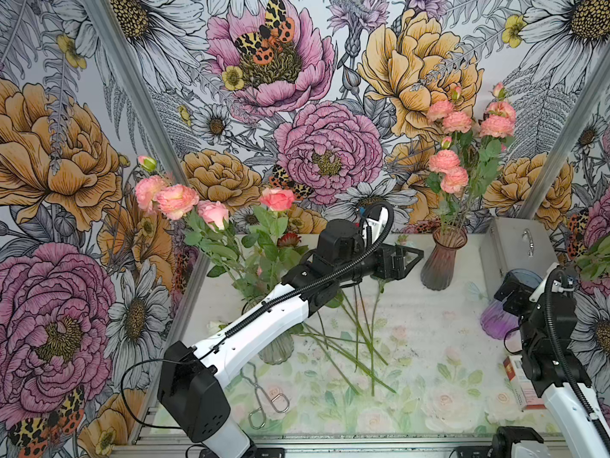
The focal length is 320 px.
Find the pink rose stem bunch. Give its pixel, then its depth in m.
(205, 222), 0.665 m
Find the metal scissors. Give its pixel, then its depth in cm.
(257, 420), 82.5 cm
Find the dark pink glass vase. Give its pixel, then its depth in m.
(435, 272), 1.026 m
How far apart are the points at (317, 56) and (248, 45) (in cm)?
16.8
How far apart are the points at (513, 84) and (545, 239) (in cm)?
46.9
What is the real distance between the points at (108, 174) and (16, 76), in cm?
23.9
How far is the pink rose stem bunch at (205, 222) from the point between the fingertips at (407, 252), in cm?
43.1
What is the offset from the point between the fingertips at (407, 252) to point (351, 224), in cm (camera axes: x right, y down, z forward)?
-12.5, -4.5, -13.2
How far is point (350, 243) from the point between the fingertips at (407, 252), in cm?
19.3
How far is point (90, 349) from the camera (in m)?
0.71
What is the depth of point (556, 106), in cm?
90.9
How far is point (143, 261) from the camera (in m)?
0.90
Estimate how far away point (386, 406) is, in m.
0.84
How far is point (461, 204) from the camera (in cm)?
116.6
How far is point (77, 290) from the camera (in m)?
0.68
